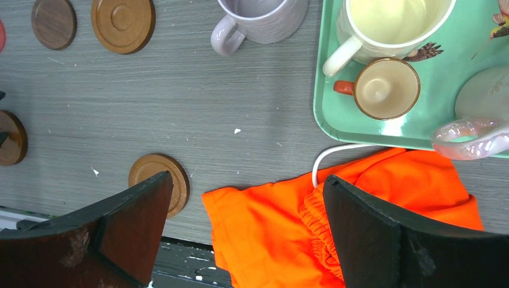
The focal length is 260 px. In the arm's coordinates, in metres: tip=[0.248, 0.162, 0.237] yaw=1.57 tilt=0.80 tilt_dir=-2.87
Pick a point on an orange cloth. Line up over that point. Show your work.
Orange cloth: pixel (272, 243)
Where the gripper would land: (291, 142)
Gap right in the image ≈ -0.023 m
Gap up in the image ≈ -0.145 m
Image right, in the arm's axes = (cos(yaw), sin(yaw)) = (cos(1.57), sin(1.57)) = (0.001, 1.000)
Image up, in the arm's axes = (-sin(yaw), cos(yaw)) = (-1.000, 0.001)
Move = gap right * image right + gap up * image up = -0.023 * (0.001, 1.000) + (-0.145) * (-1.000, 0.001) = (0.145, -0.023) m
Target = tip + move = (0.248, 0.162) + (0.145, -0.023) = (0.393, 0.139) m
Distance to move = sqrt(0.145^2 + (-0.023)^2) = 0.147 m
Lined up to begin with (within 0.02 m)? 0.147 >= 0.02, so no
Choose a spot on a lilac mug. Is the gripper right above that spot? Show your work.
Lilac mug: pixel (266, 20)
Where the gripper would land: (291, 142)
Gap right in the image ≈ -0.019 m
Gap up in the image ≈ 0.137 m
Image right, in the arm's axes = (cos(yaw), sin(yaw)) = (cos(1.57), sin(1.57)) = (0.001, 1.000)
Image up, in the arm's axes = (-sin(yaw), cos(yaw)) = (-1.000, 0.001)
Move = gap right * image right + gap up * image up = -0.019 * (0.001, 1.000) + 0.137 * (-1.000, 0.001) = (-0.137, -0.019) m
Target = tip + move = (0.248, 0.162) + (-0.137, -0.019) = (0.111, 0.143) m
Distance to move = sqrt((-0.137)^2 + (-0.019)^2) = 0.138 m
Lined up (within 0.02 m)? 0.138 >= 0.02, so no
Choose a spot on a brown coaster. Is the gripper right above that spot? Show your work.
Brown coaster: pixel (122, 17)
Where the gripper would land: (291, 142)
Gap right in the image ≈ -0.259 m
Gap up in the image ≈ 0.189 m
Image right, in the arm's axes = (cos(yaw), sin(yaw)) = (cos(1.57), sin(1.57)) = (0.001, 1.000)
Image up, in the arm's axes = (-sin(yaw), cos(yaw)) = (-1.000, 0.001)
Move = gap right * image right + gap up * image up = -0.259 * (0.001, 1.000) + 0.189 * (-1.000, 0.001) = (-0.189, -0.259) m
Target = tip + move = (0.248, 0.162) + (-0.189, -0.259) = (0.059, -0.097) m
Distance to move = sqrt((-0.189)^2 + (-0.259)^2) = 0.321 m
Lined up (within 0.02 m)? 0.321 >= 0.02, so no
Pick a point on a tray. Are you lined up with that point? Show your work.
Tray: pixel (446, 70)
Where the gripper would land: (291, 142)
Gap right in the image ≈ 0.181 m
Gap up in the image ≈ 0.089 m
Image right, in the arm's axes = (cos(yaw), sin(yaw)) = (cos(1.57), sin(1.57)) = (0.001, 1.000)
Image up, in the arm's axes = (-sin(yaw), cos(yaw)) = (-1.000, 0.001)
Move = gap right * image right + gap up * image up = 0.181 * (0.001, 1.000) + 0.089 * (-1.000, 0.001) = (-0.089, 0.181) m
Target = tip + move = (0.248, 0.162) + (-0.089, 0.181) = (0.159, 0.343) m
Distance to move = sqrt((-0.089)^2 + 0.181^2) = 0.202 m
Lined up (within 0.02 m)? 0.202 >= 0.02, so no
